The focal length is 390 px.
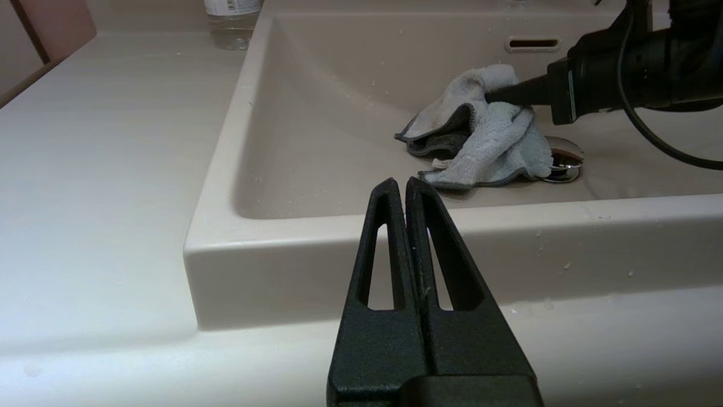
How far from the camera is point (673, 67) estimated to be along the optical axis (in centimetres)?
26.9

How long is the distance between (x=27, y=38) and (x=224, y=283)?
0.566 metres

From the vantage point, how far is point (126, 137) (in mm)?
329

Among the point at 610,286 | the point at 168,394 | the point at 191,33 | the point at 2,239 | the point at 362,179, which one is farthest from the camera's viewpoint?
the point at 191,33

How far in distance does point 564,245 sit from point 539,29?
372 millimetres

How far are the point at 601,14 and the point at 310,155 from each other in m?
0.395

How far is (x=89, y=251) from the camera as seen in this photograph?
0.234 m

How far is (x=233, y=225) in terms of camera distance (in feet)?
0.550

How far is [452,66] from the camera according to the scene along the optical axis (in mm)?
462

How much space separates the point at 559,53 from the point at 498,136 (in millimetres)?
205

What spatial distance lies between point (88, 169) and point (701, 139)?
60.4 centimetres

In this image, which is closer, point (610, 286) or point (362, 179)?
point (610, 286)

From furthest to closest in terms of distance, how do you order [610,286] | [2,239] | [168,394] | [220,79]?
[220,79]
[2,239]
[610,286]
[168,394]

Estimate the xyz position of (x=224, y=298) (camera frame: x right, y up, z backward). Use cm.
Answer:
(-6.3, -4.3, -17.7)

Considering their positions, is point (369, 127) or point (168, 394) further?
point (369, 127)

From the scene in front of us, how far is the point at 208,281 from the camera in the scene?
17.0 centimetres

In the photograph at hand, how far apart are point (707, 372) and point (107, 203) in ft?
1.192

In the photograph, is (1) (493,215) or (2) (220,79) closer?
(1) (493,215)

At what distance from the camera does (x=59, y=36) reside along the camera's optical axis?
1.724ft

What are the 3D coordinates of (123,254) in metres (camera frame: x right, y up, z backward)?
(-0.141, -0.031, -0.231)

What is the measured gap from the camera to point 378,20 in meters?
0.431

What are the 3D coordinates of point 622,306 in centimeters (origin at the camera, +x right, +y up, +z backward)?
(13.8, -5.4, -20.1)

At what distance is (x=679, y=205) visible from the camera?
18.6 cm
